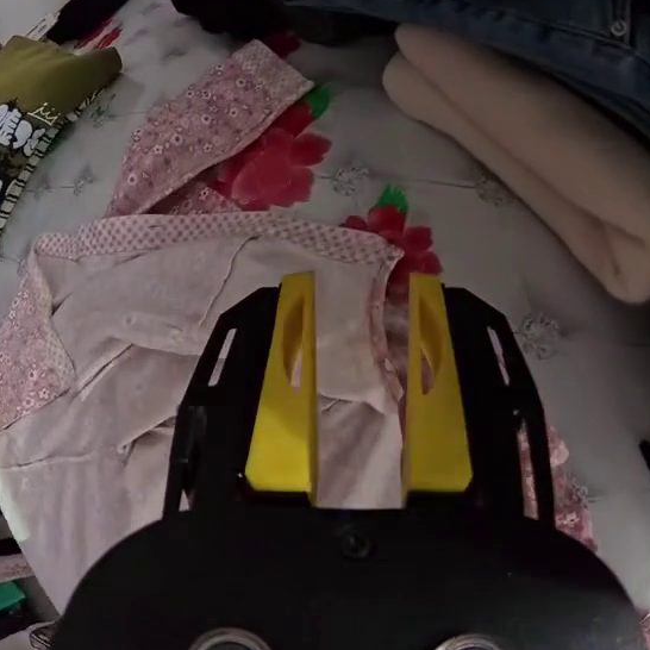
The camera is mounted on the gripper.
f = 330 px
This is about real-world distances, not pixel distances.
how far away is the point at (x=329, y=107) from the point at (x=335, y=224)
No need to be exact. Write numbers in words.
one hundred twenty-seven millimetres

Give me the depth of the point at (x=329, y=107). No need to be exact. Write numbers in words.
two hundred sixty-seven millimetres

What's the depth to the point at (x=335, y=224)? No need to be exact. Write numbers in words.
two hundred forty-four millimetres

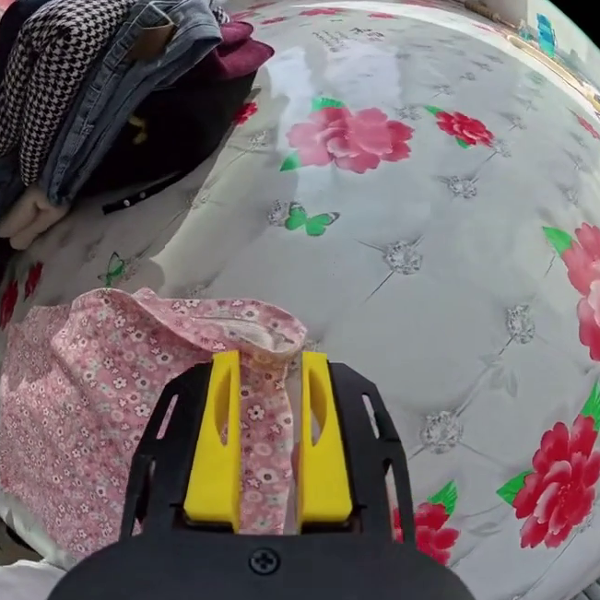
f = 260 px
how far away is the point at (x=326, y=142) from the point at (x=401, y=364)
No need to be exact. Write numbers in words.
two hundred forty-eight millimetres

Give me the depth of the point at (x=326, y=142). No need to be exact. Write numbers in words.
two hundred seventy-six millimetres

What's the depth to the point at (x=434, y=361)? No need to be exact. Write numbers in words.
one hundred seventy-nine millimetres

